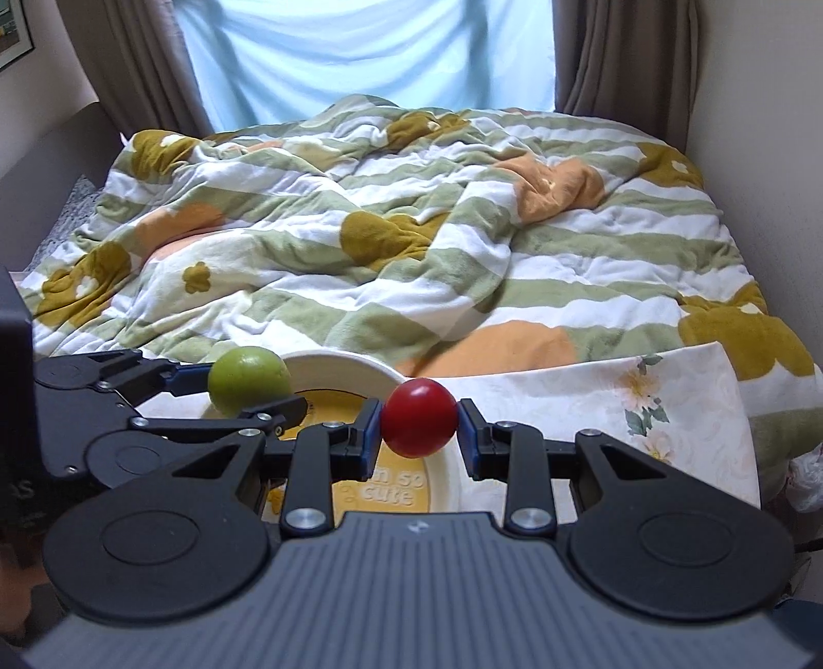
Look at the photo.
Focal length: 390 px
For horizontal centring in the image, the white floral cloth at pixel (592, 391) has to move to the left.
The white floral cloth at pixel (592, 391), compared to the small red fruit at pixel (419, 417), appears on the right side in the image.
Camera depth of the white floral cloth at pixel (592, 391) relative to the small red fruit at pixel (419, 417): farther.
